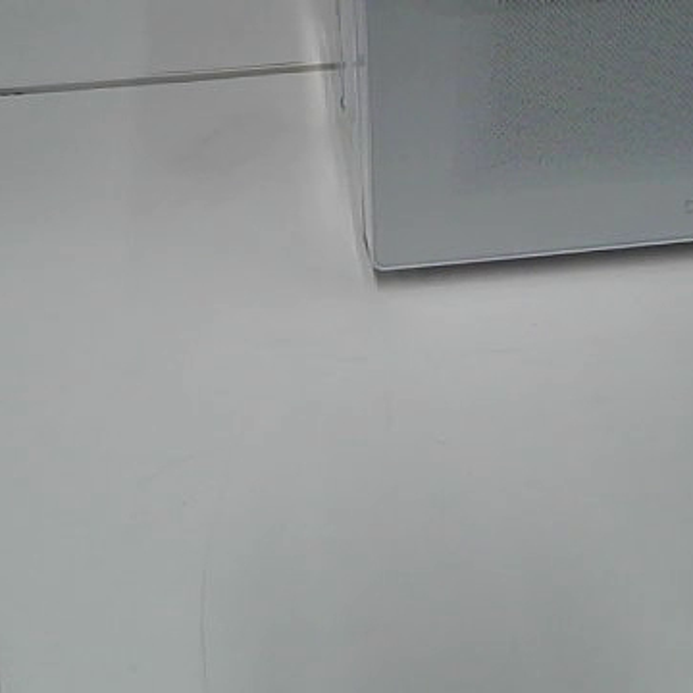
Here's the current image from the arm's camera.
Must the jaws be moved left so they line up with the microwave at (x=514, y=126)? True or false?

false

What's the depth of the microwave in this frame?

45.3 cm

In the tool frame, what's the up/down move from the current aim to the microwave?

up 4.2 cm

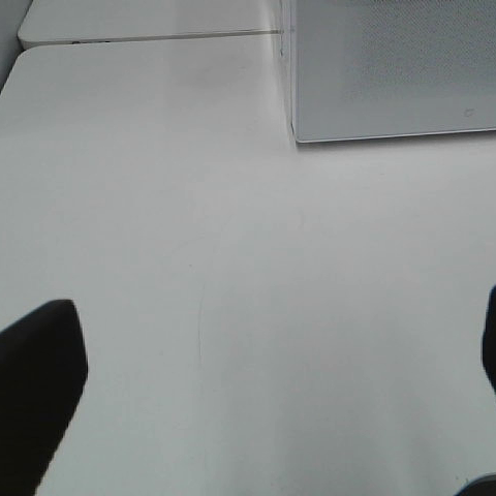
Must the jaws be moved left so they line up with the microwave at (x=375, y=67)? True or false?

false

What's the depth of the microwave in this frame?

45.4 cm

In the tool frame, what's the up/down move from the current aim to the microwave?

up 4.2 cm

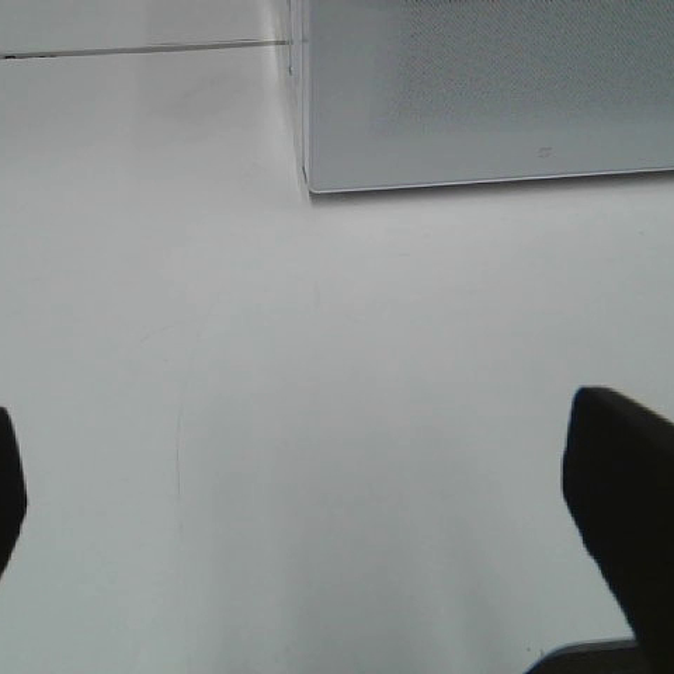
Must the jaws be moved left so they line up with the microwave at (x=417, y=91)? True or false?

false

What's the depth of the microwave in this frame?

45.4 cm

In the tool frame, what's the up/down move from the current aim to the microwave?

up 4.2 cm

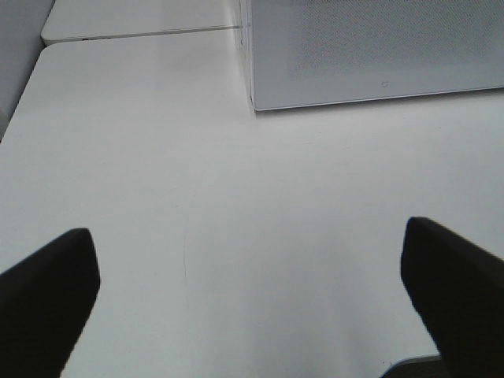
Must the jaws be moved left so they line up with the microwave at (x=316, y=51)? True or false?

false

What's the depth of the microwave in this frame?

45.5 cm

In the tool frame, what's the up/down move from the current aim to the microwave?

up 4.2 cm

